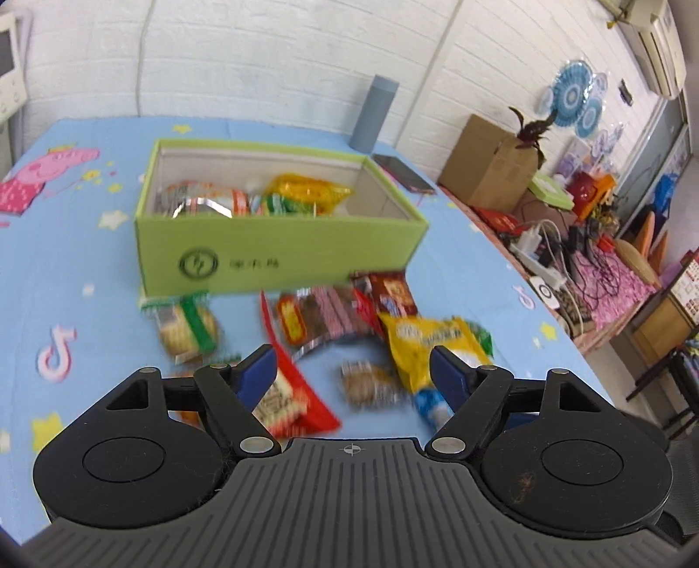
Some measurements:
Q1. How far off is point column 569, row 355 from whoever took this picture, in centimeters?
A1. It's 42.7cm away.

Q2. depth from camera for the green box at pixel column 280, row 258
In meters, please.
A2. 0.290m from the camera.

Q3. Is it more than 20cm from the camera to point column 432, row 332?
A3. yes

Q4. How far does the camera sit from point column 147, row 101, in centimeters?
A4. The depth is 50.5cm.

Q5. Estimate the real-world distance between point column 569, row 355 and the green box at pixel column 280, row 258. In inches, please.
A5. Somewhere around 17.8in.

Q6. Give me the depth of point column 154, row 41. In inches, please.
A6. Close to 16.6in.

